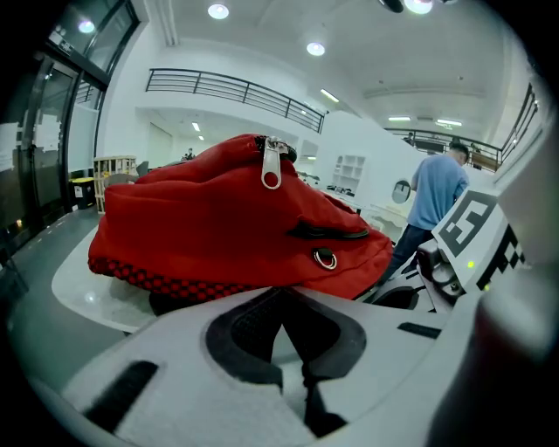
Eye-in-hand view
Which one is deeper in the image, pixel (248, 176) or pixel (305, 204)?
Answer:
pixel (305, 204)
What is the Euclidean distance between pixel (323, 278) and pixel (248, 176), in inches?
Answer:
4.4 inches
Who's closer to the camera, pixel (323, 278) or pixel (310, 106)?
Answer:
pixel (323, 278)
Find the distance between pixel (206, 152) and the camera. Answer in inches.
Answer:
3.2 inches
